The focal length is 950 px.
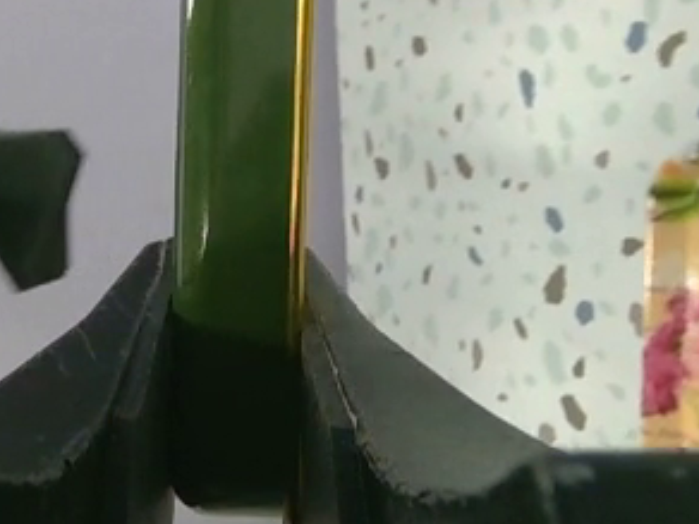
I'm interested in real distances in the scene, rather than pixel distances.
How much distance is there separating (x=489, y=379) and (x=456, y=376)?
0.042 meters

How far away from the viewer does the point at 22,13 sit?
2.248 ft

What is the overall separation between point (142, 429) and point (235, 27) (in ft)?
0.144

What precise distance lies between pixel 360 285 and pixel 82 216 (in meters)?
0.229

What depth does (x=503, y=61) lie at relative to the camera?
53.9cm

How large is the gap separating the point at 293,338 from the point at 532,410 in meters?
0.472

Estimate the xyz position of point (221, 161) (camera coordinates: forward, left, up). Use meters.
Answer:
(0.102, 0.014, 0.011)

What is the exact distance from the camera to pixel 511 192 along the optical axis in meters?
0.553

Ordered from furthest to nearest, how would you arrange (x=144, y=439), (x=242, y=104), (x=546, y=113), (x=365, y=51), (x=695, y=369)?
(x=365, y=51) > (x=546, y=113) > (x=695, y=369) > (x=242, y=104) > (x=144, y=439)

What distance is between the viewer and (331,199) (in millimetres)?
793

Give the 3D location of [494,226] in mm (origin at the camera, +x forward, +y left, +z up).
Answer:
(571, -84, 22)

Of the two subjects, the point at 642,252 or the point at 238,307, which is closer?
the point at 238,307

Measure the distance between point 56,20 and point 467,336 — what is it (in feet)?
1.273

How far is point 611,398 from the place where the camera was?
0.496 m

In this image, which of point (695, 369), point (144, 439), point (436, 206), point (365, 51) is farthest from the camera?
point (365, 51)

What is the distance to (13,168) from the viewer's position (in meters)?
0.312

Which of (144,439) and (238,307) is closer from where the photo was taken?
(144,439)

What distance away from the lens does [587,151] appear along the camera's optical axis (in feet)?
1.590

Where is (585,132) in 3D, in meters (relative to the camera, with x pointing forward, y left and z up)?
(0.484, -0.117, 0.066)

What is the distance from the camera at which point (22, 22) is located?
687mm

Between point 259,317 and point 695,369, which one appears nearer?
point 259,317

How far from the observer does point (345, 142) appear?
751 millimetres

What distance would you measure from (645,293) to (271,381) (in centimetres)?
38.3
